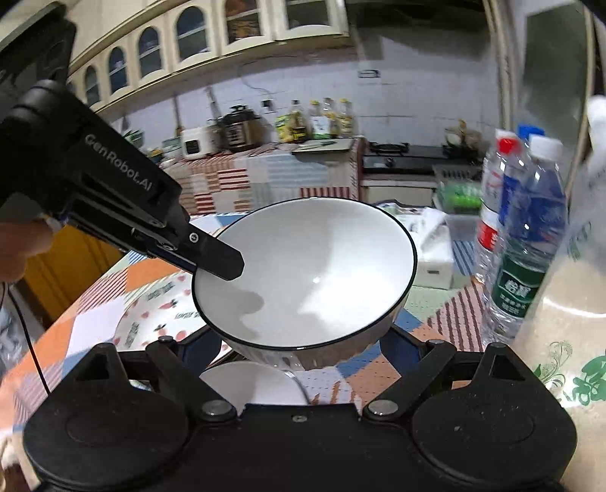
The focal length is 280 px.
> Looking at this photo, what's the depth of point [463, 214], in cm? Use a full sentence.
The estimated depth of point [463, 214] from the camera is 42.3 cm.
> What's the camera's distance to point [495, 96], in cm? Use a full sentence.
Point [495, 96] appears at a camera distance of 114.4 cm.
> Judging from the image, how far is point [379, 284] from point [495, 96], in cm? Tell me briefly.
Straight-line distance, point [379, 284] to point [495, 96]: 181.0 cm.
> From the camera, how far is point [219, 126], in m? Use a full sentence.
Seen from the camera, point [219, 126] lies at a depth of 1.612 m.
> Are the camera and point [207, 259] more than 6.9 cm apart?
Yes.
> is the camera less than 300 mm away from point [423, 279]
No.
